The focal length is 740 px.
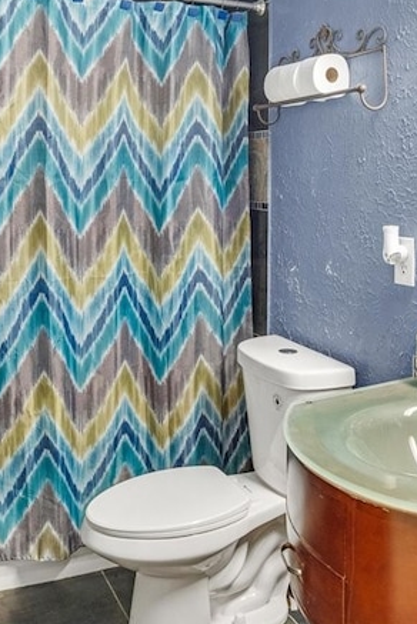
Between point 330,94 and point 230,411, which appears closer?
point 330,94

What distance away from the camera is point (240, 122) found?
253 centimetres

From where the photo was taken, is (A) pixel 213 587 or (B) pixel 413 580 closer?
(B) pixel 413 580

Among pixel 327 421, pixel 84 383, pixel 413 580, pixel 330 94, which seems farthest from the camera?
pixel 84 383

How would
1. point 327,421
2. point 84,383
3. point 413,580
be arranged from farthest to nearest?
point 84,383
point 327,421
point 413,580

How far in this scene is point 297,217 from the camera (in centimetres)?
231

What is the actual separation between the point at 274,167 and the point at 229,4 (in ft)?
1.91

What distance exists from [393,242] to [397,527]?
2.91 ft

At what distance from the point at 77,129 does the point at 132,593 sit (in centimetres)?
144

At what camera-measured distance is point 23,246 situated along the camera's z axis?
232 centimetres

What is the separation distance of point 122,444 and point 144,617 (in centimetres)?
55

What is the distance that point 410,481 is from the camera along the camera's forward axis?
1155 millimetres

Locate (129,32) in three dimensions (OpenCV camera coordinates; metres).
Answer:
(-0.26, -0.92, 2.33)

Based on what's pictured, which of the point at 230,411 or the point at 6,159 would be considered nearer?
the point at 6,159

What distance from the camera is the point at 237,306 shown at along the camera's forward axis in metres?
2.60

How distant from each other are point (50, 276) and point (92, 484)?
0.68 m

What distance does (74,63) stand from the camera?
89.6 inches

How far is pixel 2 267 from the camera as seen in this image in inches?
90.7

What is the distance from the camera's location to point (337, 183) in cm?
208

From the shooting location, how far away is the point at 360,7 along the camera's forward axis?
1903 millimetres

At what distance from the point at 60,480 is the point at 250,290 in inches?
34.0

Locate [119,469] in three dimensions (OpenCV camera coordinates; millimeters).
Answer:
(-286, 491, 2547)

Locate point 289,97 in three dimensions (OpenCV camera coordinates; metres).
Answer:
(0.24, -0.62, 2.07)
